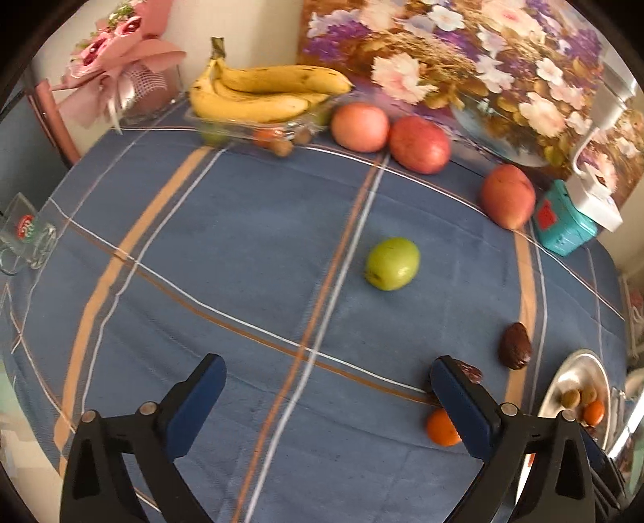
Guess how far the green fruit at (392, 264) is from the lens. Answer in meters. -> About 0.184 m.
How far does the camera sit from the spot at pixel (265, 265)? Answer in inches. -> About 8.3 in.
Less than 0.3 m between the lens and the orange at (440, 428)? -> Yes.
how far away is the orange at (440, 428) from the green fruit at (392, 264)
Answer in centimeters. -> About 13.1 cm.
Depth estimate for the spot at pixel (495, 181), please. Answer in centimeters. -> About 22.1 cm.
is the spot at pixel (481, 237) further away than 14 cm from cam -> Yes.
